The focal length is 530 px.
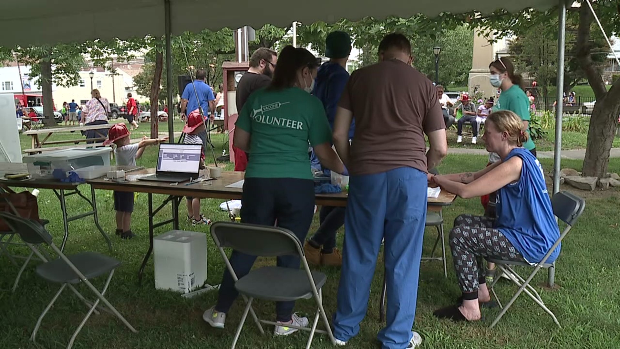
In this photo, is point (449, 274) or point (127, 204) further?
point (127, 204)

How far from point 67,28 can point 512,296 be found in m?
4.45

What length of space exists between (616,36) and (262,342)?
778 cm

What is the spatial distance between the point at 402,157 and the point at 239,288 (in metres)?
1.00

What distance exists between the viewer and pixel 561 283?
3.80 m

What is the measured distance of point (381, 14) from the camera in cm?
424

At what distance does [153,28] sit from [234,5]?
2.78ft

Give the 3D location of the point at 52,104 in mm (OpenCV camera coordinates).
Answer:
(-11401, -3109, 23609)

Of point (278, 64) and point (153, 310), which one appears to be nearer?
point (278, 64)

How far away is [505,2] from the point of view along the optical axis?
12.7 feet

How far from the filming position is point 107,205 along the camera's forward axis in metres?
6.49

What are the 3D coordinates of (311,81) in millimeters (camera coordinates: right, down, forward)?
(6, -521, 2980)

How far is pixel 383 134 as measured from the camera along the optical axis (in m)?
2.61

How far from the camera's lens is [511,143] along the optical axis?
10.2 ft

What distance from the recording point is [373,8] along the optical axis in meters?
4.21

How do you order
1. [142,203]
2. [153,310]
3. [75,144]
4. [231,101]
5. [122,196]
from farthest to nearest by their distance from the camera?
[75,144]
[231,101]
[142,203]
[122,196]
[153,310]

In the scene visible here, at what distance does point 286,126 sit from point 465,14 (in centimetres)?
480

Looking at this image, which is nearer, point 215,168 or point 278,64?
point 278,64

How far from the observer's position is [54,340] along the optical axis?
2.99m

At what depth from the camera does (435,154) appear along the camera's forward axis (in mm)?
2740

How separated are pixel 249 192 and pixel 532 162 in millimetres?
1575

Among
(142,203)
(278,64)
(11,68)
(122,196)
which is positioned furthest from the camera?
(11,68)

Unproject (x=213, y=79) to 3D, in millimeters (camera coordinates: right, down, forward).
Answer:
(-4900, -4851, 27109)
